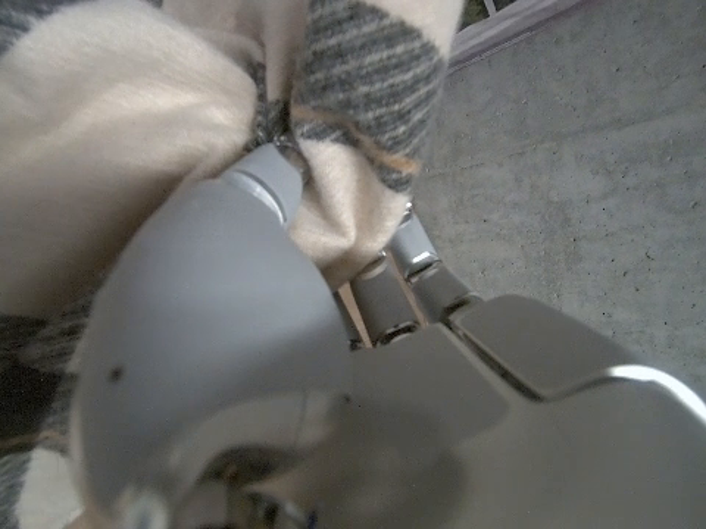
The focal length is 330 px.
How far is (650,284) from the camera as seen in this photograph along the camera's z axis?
673 millimetres

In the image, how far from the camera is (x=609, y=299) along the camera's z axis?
0.71 m

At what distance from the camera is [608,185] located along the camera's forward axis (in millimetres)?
701

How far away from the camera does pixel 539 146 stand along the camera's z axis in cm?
75.7

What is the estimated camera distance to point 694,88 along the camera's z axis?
0.64 meters

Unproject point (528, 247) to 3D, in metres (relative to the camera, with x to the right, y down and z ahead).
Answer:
(0.377, -0.033, 0.778)

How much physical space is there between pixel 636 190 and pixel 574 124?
16.0cm

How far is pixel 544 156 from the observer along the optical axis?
0.75 metres

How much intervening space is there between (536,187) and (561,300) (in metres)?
0.23

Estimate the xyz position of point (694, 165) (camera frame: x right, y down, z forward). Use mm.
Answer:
(570, -153, 641)

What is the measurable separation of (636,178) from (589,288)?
0.658 feet

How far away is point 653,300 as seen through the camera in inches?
26.46

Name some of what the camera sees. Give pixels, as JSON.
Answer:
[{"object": "scarf", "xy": [40, 206]}]

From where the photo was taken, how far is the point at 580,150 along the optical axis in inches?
28.38
